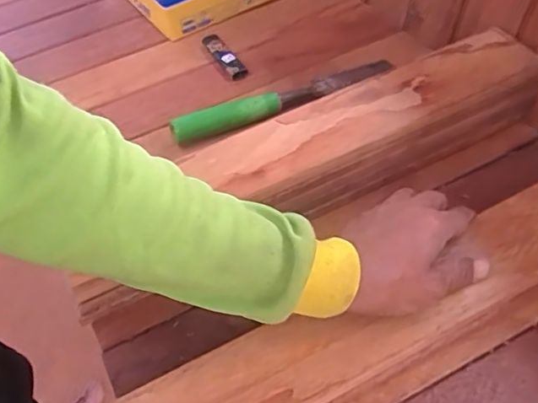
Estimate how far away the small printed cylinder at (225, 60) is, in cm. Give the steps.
Opposite edges: (205, 36), (243, 78)
True size ≈ 6.1 cm
Size in pixels = sqrt((243 - 205)^2 + (78 - 36)^2) = 57 px
Focal length ≈ 550 px
Depth = focal length * true size / size in pixels = 550 * 6.1 / 57 = 58.9 cm
